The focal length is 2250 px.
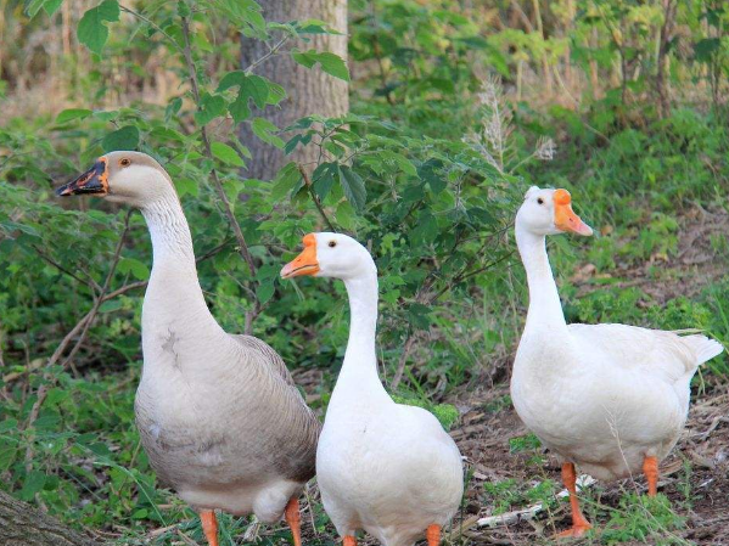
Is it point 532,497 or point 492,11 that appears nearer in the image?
point 532,497

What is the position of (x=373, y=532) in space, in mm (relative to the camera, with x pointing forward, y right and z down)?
(8930, 34, 1031)

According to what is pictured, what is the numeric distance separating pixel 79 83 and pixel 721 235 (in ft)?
35.1

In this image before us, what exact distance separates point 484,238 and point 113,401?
381 centimetres

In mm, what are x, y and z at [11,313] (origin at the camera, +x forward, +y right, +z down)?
(16725, -2631, 299)

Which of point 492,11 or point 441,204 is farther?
point 492,11

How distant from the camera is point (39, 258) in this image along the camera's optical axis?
12837 millimetres

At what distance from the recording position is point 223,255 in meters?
12.3

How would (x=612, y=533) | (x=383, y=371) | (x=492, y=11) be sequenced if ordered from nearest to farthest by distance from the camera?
(x=612, y=533) → (x=383, y=371) → (x=492, y=11)

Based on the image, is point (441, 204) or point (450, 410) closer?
point (450, 410)

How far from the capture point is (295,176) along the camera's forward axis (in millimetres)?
10554

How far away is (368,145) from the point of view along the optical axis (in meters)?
10.3

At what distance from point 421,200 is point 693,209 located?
613 cm

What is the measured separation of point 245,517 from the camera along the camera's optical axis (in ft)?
39.3

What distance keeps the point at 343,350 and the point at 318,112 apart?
8.36ft

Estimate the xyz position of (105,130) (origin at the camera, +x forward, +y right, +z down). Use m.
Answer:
(18.07, -2.09, -1.15)

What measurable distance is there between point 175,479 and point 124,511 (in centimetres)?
339

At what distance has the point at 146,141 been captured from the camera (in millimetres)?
11481

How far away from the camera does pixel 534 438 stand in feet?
35.8

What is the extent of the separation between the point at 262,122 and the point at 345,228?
0.65 meters

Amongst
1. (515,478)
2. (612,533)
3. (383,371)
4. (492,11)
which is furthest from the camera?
(492,11)

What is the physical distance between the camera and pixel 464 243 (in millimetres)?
11908

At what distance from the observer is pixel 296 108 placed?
15.8m
